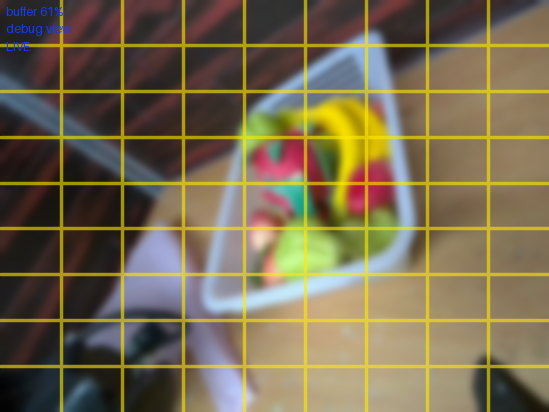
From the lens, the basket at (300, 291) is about 0.277 m away.
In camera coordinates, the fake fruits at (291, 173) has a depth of 0.355 m.
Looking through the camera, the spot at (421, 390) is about 0.261 m away.
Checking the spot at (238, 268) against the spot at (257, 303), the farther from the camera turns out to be the spot at (238, 268).
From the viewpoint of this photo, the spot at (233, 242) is 0.425 m away.
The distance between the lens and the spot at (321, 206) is 0.368 m.
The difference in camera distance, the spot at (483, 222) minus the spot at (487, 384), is 0.209 m.
